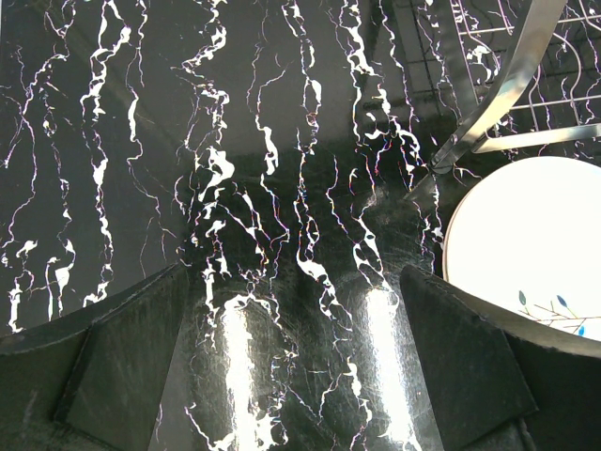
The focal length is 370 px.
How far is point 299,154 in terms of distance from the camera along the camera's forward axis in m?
0.374

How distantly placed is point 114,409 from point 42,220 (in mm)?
354

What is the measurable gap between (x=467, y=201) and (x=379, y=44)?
7.77 inches

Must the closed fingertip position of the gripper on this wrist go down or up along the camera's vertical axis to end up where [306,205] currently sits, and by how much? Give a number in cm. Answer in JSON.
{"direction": "up", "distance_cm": 4.3}

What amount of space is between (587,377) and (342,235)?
0.988ft

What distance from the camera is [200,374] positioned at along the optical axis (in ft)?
1.100

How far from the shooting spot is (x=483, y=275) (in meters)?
0.332

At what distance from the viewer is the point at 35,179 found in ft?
1.230

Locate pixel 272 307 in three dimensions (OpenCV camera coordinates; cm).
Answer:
(-2.7, 7.4, 34.5)

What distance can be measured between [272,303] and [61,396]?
279 millimetres

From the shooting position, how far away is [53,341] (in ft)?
0.240

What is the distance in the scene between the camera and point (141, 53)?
0.401 m

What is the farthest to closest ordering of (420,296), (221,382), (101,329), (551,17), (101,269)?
1. (101,269)
2. (221,382)
3. (551,17)
4. (420,296)
5. (101,329)

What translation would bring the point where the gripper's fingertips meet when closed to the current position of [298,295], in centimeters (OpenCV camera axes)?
(-0.2, 4.4, 19.8)

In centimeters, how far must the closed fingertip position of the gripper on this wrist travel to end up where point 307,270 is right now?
20.4

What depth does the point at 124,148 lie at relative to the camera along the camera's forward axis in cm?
37.9

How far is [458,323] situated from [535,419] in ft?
0.109

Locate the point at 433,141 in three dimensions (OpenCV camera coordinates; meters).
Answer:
(0.135, -0.090, 0.373)

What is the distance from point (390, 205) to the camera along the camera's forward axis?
362 millimetres

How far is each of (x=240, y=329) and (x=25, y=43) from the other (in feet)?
1.306

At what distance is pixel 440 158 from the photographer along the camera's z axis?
0.354m

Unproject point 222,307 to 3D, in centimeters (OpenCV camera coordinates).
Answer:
(-7.6, 7.5, 34.6)

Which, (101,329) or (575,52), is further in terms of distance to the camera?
(575,52)

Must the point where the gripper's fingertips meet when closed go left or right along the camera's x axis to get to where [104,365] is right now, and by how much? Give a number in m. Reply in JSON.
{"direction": "left", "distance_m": 0.045}

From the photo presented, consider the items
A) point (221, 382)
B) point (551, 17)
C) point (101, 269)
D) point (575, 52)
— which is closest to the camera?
point (551, 17)

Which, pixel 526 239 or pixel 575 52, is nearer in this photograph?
pixel 526 239

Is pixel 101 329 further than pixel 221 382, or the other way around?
pixel 221 382
